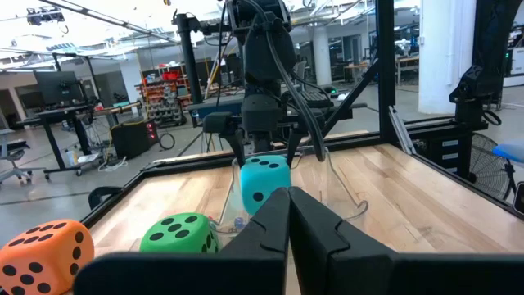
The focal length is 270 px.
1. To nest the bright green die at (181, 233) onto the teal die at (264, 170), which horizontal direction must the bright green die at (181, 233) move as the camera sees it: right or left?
right
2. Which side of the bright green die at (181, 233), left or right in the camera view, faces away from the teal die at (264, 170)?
left
